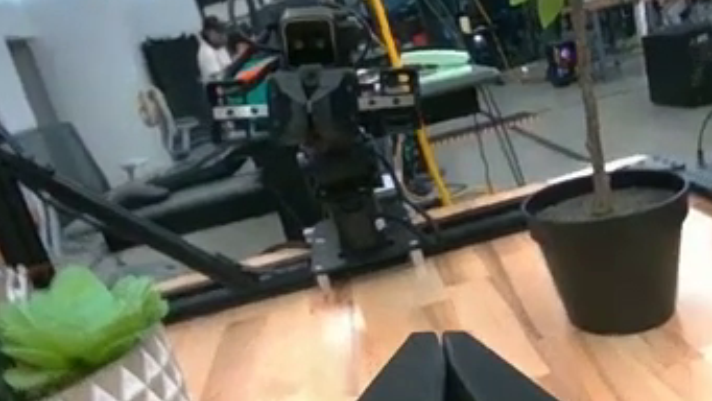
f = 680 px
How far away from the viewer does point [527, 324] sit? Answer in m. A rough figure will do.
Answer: roughly 0.54 metres
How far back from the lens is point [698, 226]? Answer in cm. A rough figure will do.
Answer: roughly 64 centimetres
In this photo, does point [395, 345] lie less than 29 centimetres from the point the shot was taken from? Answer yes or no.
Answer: no
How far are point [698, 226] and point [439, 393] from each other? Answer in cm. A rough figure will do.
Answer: roughly 65 centimetres
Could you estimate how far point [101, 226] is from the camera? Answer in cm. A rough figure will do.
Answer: roughly 76 centimetres
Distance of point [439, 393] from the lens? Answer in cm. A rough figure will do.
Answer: roughly 8 centimetres
